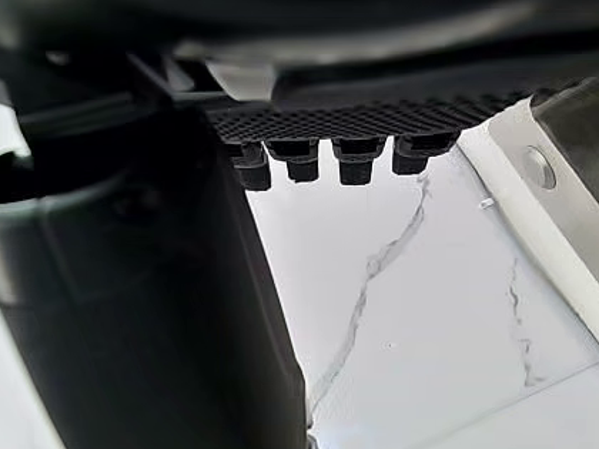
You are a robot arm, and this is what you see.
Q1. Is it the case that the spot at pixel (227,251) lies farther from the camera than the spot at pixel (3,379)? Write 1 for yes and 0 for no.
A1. 0

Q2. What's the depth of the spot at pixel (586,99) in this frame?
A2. Along the camera's viewing axis, the spot at pixel (586,99) is 22.3 cm out.

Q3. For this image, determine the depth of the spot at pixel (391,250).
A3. The spot at pixel (391,250) is at a depth of 43.1 cm.

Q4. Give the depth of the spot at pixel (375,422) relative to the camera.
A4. In camera coordinates, the spot at pixel (375,422) has a depth of 39.3 cm.

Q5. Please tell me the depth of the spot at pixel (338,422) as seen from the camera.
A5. The spot at pixel (338,422) has a depth from the camera of 40.3 cm.

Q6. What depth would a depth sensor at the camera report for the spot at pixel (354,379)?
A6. The distance from the camera to the spot at pixel (354,379) is 40.8 cm.

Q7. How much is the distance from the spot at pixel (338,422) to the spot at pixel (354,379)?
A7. A string stretched from the spot at pixel (338,422) to the spot at pixel (354,379) would measure 4.4 cm.

